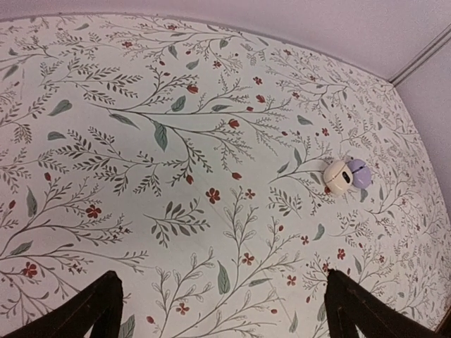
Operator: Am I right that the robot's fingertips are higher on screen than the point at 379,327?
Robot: Yes.
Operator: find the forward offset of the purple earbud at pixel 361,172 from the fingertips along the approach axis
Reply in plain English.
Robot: The approach-axis offset between the TCP and the purple earbud at pixel 361,172 is 24.4 cm.
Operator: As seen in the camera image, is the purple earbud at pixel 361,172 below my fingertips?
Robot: No.
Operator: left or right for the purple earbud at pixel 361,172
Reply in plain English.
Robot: From the hand's current position, the purple earbud at pixel 361,172 is to the right.
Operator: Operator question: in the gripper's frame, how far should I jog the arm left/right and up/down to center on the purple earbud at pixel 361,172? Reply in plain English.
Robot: The in-plane displacement from the gripper axis to the purple earbud at pixel 361,172 amounts to 21.9 cm right and 6.9 cm down.
